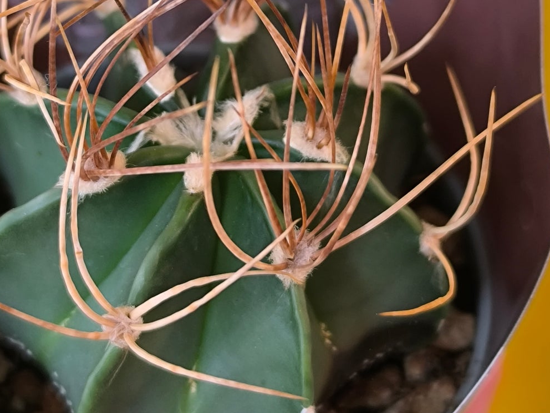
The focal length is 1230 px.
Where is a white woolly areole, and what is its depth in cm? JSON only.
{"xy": [220, 125], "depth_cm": 12.3}
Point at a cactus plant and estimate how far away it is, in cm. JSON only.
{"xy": [203, 201], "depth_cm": 11.5}
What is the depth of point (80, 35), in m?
0.17
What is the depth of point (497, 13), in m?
0.14
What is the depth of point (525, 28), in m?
0.14
